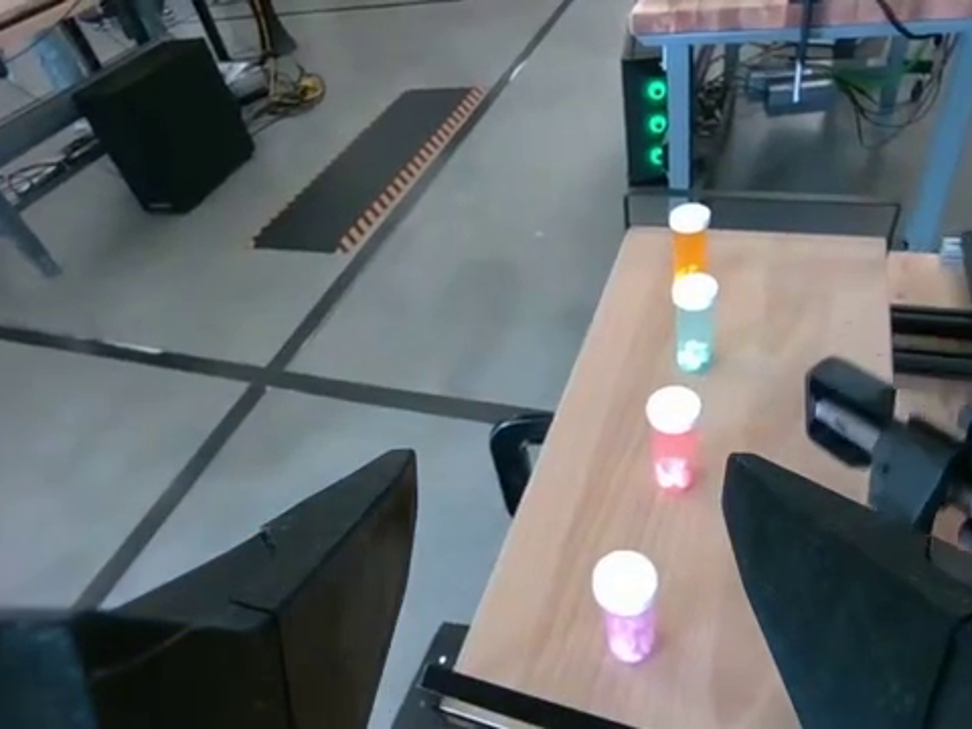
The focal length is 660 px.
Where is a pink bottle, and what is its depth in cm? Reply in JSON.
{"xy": [626, 580], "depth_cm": 27.1}
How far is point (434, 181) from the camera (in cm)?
291.5
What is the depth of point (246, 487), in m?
1.796
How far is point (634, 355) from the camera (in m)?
0.450
